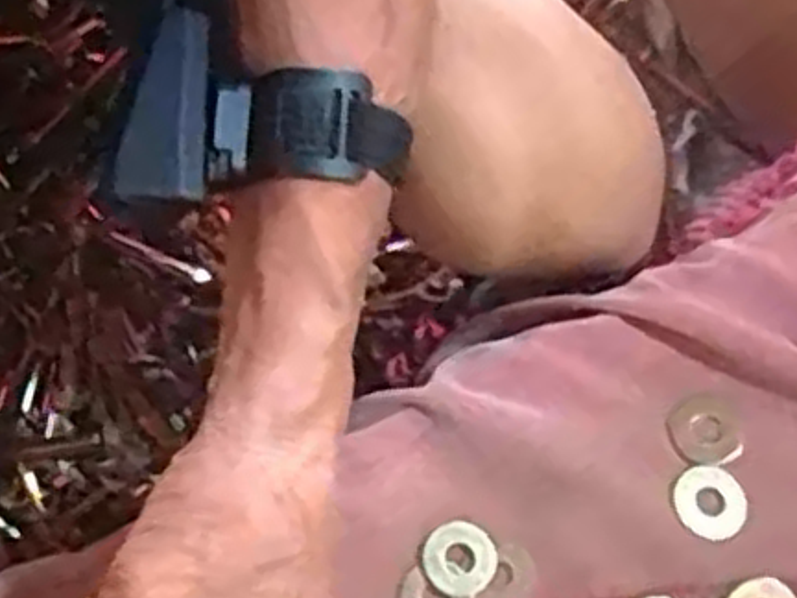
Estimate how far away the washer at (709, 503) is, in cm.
41.9
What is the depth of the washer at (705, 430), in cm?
42.9
